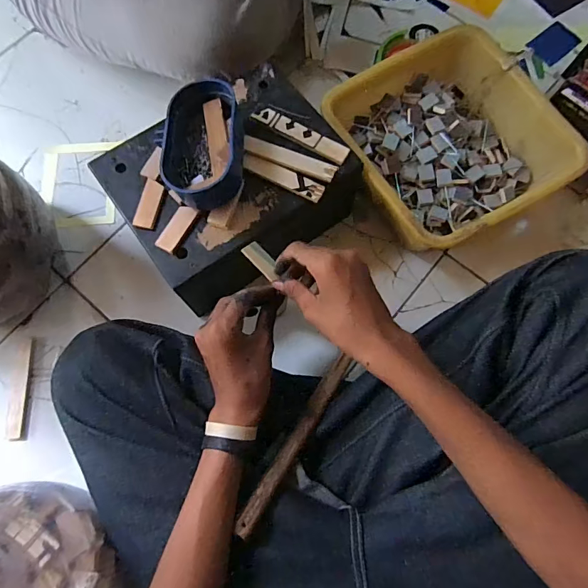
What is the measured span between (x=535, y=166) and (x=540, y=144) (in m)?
0.031

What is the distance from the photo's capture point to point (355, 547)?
1.260 feet

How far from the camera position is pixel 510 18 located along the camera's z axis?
0.753 m

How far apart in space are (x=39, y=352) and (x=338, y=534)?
45.6cm

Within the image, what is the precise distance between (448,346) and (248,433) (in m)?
0.217

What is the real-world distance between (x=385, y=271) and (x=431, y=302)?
0.080m

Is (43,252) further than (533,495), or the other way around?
(43,252)

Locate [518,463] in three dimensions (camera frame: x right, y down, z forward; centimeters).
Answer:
(18.2, 13.8, 33.3)

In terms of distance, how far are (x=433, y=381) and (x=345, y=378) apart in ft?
0.476

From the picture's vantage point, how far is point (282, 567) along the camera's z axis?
1.272 feet

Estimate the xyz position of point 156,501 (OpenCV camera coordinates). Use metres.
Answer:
(-0.136, 0.204, 0.405)

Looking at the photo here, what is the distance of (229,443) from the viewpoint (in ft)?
1.264

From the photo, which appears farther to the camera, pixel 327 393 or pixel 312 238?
pixel 312 238

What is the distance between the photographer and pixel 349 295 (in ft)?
1.231

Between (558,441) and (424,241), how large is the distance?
250 millimetres

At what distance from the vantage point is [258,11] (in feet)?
1.749

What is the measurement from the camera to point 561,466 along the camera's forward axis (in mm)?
360

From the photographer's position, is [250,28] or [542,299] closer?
[542,299]

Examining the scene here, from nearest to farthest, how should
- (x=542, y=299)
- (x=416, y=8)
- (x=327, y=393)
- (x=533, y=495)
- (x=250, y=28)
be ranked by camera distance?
1. (x=533, y=495)
2. (x=542, y=299)
3. (x=327, y=393)
4. (x=250, y=28)
5. (x=416, y=8)

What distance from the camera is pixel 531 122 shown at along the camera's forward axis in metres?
0.567

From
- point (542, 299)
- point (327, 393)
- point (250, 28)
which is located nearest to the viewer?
point (542, 299)

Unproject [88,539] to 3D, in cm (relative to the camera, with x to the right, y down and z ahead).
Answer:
(-21.0, 25.2, 42.0)

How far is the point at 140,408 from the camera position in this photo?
1.398 ft
